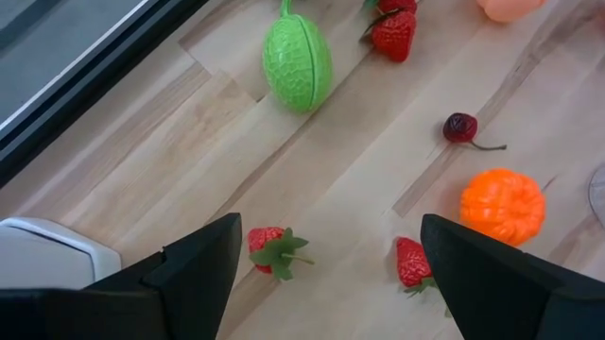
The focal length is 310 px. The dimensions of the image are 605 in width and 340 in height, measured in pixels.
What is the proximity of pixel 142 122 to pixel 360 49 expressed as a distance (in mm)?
188

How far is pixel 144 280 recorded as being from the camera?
6.0 centimetres

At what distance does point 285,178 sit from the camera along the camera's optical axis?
236 millimetres

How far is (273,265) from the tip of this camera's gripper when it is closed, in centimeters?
10.4

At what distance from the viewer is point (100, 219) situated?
0.767ft

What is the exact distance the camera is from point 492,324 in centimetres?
7.3

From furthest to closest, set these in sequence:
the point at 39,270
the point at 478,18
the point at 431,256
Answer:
the point at 478,18 > the point at 39,270 > the point at 431,256

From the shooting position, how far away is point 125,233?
0.23 metres

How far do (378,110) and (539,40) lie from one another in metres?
0.15

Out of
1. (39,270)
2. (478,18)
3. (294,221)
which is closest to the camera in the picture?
(39,270)

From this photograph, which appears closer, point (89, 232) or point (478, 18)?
point (89, 232)

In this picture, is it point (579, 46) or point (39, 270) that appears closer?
point (39, 270)

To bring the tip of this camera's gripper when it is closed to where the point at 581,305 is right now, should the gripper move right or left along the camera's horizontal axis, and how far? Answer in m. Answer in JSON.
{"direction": "right", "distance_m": 0.038}

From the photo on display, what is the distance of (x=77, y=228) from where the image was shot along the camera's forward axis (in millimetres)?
233

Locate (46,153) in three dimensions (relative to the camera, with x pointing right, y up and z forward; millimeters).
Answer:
(-207, 16, 243)

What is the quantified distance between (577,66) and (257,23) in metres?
0.27

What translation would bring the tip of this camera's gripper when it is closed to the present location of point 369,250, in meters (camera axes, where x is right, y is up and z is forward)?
(0.037, -0.039, 0.118)

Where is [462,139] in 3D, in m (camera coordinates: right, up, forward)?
(0.117, 0.025, 0.225)

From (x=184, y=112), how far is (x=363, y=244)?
0.17 m

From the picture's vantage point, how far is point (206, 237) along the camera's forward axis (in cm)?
8.3

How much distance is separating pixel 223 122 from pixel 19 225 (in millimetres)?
157

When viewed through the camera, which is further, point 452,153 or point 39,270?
point 452,153

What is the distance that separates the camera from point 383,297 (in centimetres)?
22.2

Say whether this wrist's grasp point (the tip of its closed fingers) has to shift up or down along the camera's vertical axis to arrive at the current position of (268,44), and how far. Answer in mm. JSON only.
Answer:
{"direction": "up", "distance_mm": 108}

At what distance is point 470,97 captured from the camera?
9.63 inches

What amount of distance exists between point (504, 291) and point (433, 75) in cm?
21.7

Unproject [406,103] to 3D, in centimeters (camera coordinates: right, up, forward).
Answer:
(8.1, 5.6, 24.4)
